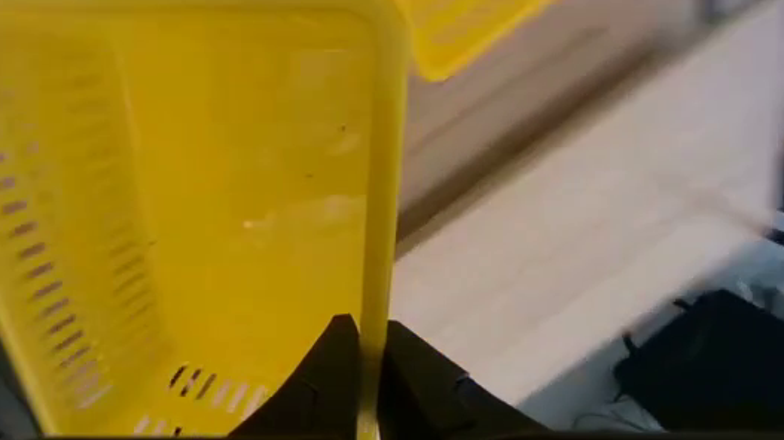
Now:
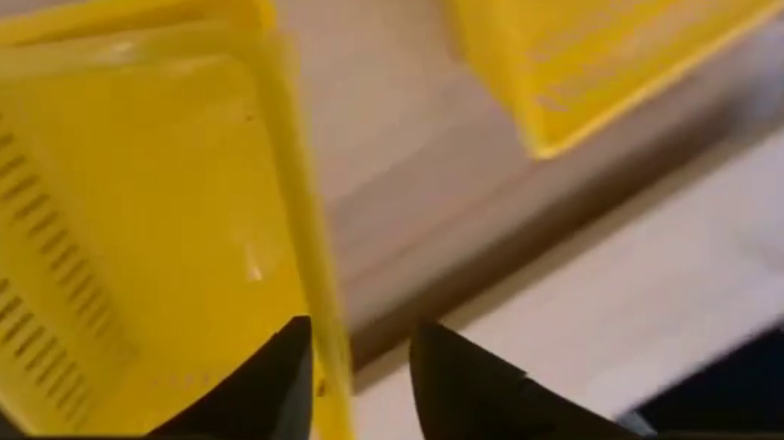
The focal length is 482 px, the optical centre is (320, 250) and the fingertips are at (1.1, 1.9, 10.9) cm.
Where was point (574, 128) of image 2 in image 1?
[457, 55]
